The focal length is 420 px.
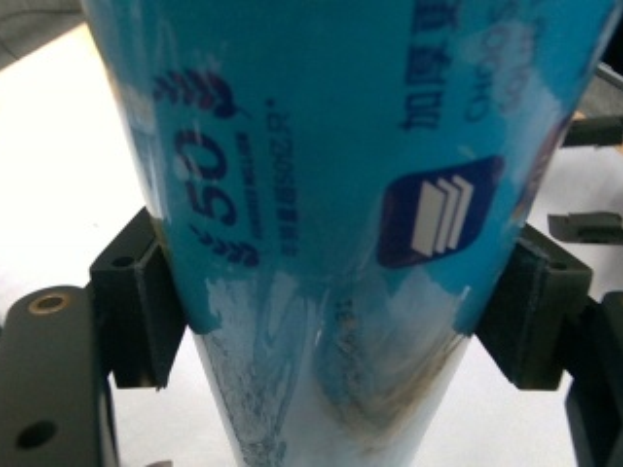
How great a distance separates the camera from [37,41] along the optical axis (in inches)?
47.61

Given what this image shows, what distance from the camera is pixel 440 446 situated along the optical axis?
270 mm

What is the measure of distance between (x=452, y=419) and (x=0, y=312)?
0.305 meters

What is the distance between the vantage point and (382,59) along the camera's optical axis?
0.038 metres

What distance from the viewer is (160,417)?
0.837ft

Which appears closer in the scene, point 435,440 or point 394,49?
point 394,49

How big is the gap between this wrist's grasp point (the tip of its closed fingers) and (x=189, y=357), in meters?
0.197

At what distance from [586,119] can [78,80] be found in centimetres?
40.9

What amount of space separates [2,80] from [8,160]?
0.099 m

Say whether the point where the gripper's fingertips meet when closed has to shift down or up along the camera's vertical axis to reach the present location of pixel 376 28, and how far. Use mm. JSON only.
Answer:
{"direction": "up", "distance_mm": 20}

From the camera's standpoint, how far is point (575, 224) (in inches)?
10.74

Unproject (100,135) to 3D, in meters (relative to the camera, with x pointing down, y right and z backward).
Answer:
(-0.080, -0.171, -0.334)

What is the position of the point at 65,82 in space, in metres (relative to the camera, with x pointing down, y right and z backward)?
(-0.131, -0.213, -0.355)

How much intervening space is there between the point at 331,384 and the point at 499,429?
0.257 meters

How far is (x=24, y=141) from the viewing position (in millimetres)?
326

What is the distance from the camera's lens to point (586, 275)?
7.6 cm

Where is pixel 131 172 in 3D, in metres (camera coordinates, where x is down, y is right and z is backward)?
(-0.048, -0.141, -0.324)

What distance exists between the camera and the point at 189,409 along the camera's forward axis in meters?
0.258

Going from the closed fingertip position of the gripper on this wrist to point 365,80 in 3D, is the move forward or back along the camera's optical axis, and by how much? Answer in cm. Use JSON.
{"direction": "back", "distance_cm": 7.3}

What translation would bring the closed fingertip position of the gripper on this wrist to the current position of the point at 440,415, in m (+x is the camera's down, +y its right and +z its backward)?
(0.116, 0.078, -0.165)

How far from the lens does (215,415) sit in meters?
0.259

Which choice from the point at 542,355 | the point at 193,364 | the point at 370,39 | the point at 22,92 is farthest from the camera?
the point at 22,92

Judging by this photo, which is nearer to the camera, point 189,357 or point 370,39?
point 370,39

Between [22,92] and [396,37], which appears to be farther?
[22,92]

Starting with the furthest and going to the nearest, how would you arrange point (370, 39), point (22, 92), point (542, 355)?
point (22, 92)
point (542, 355)
point (370, 39)

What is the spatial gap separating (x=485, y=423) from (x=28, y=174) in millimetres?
373

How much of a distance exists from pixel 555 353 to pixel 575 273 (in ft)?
0.054
